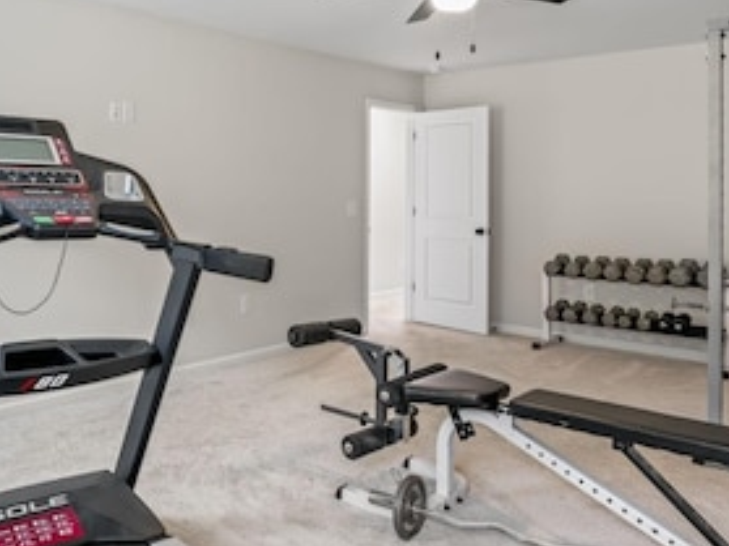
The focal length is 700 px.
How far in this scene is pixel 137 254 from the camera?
4.16 m

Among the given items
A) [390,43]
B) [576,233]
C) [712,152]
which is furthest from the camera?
[576,233]

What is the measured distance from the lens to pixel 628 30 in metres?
5.07

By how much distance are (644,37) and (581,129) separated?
0.91 m

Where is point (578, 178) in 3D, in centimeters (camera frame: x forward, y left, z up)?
(611, -169, 81)

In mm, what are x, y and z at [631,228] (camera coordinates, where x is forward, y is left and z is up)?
(5933, -2014, 386)

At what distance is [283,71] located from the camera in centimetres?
514

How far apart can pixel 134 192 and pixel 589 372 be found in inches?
153

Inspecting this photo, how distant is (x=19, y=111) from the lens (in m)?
3.50

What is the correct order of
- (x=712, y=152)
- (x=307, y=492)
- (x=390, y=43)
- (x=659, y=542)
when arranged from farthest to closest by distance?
(x=390, y=43) → (x=712, y=152) → (x=307, y=492) → (x=659, y=542)

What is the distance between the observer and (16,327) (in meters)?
3.59

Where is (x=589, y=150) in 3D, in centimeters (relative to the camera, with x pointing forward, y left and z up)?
(604, -176, 103)

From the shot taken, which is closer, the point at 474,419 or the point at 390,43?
the point at 474,419

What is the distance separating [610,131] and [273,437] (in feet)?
12.8

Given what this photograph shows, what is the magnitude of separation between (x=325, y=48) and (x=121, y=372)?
156 inches

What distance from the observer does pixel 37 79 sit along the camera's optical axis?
357 centimetres

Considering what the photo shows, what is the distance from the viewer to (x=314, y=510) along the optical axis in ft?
9.17

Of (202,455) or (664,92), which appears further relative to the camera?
(664,92)

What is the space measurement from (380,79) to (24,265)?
362 cm

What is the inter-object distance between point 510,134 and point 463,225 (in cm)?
90

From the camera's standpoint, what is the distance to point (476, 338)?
618 cm

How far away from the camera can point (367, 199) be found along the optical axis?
6.00 meters

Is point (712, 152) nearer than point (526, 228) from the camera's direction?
Yes
